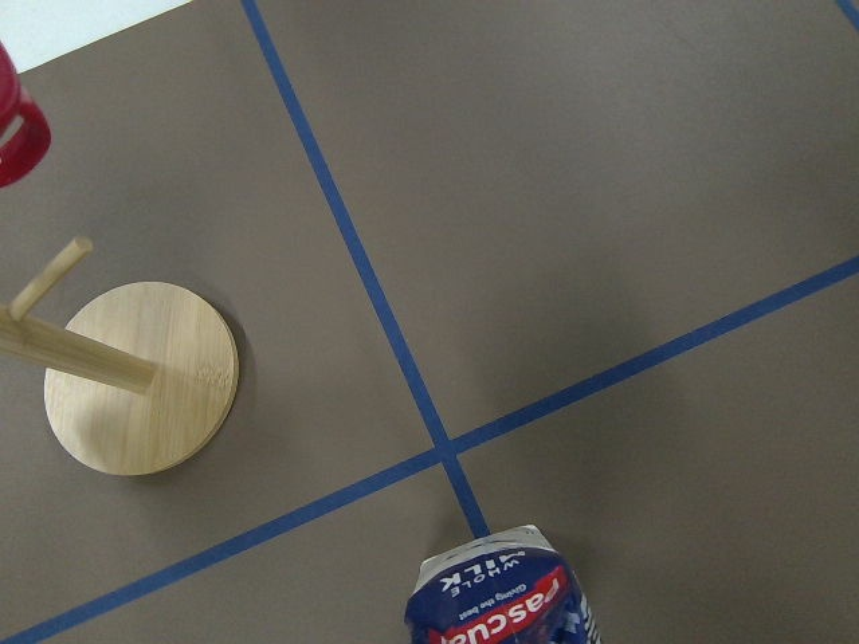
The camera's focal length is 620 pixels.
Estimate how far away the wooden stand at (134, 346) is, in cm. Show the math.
Physical size ≈ 12.3 cm
Endpoints: (50, 421), (194, 294)
Apparent size = √((194 − 50)² + (421 − 294)²) = 192 px
Distance from the camera = focal length × physical size / apparent size = 620 × 12.3 / 192 = 39.7 cm
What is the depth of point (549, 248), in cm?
42.1
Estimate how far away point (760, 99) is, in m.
0.436
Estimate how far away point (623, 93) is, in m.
0.445
